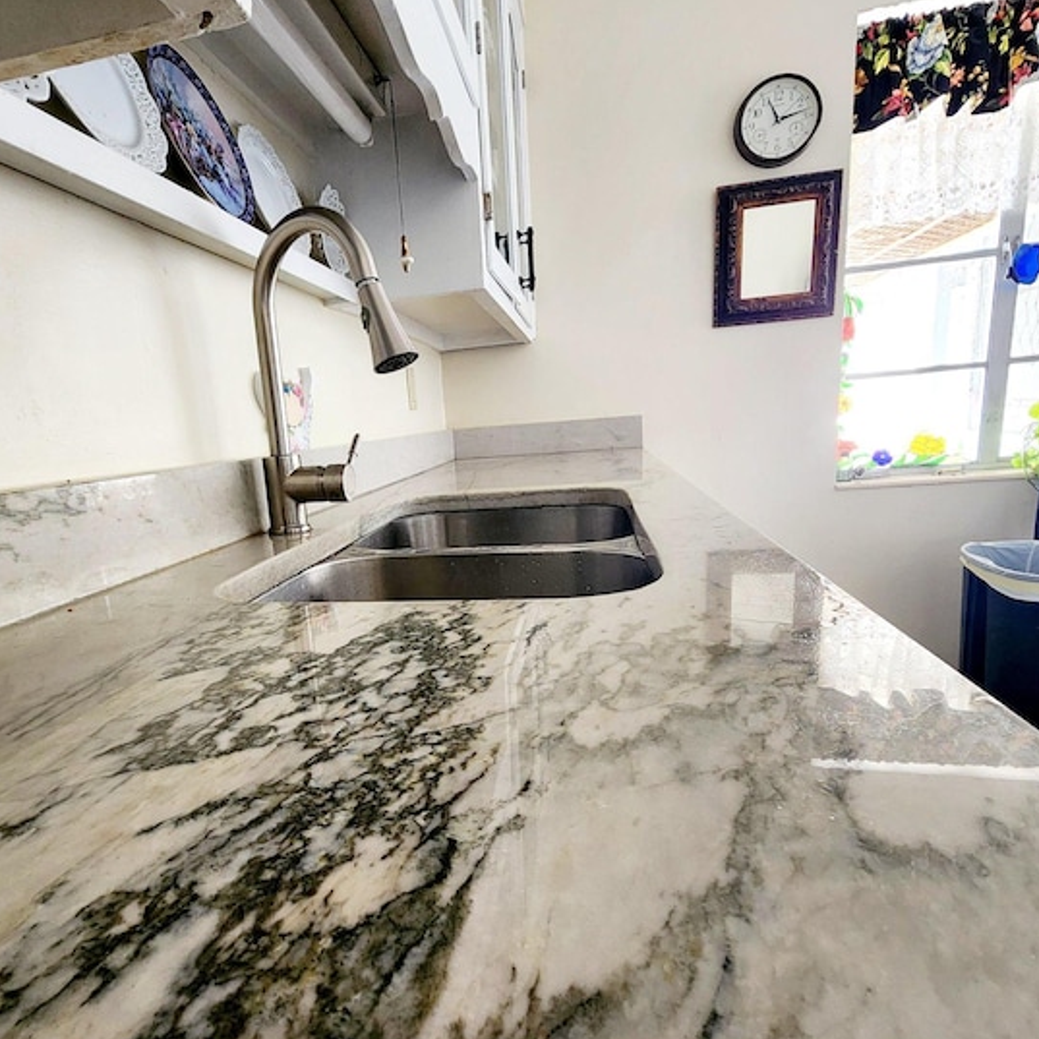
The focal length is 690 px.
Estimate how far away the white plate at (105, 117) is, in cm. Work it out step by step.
Endpoints: (108, 58), (159, 174)
Actual size ≈ 13.3 cm
Apparent size = √((159 − 108)² + (174 − 58)²) = 127 px
Distance = focal length × actual size / apparent size = 690 × 13.3 / 127 = 72.3 cm
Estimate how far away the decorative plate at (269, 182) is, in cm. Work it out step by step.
Endpoints: (239, 125), (308, 255)
Actual size ≈ 22.8 cm
Apparent size = √((308 − 239)² + (255 − 125)²) = 147 px
Distance = focal length × actual size / apparent size = 690 × 22.8 / 147 = 107.0 cm
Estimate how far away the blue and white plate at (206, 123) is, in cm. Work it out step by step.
Endpoints: (151, 47), (245, 223)
Actual size ≈ 25.0 cm
Apparent size = √((245 − 151)² + (223 − 47)²) = 200 px
Distance = focal length × actual size / apparent size = 690 × 25.0 / 200 = 86.2 cm
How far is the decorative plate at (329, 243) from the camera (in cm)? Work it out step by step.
Endpoints: (328, 184), (336, 273)
Actual size ≈ 16.7 cm
Apparent size = √((336 − 328)² + (273 − 184)²) = 89 px
Distance = focal length × actual size / apparent size = 690 × 16.7 / 89 = 129.5 cm
